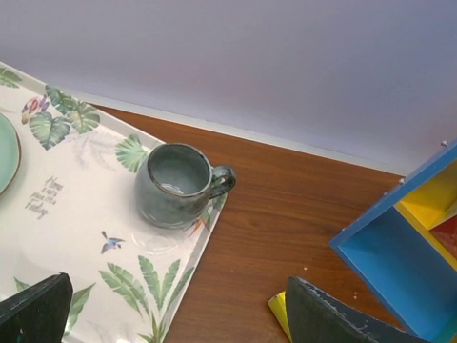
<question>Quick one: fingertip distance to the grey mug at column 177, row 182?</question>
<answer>34.7 centimetres</answer>
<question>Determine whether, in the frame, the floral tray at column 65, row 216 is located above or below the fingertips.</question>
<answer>above</answer>
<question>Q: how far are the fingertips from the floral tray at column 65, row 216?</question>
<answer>35.9 centimetres</answer>
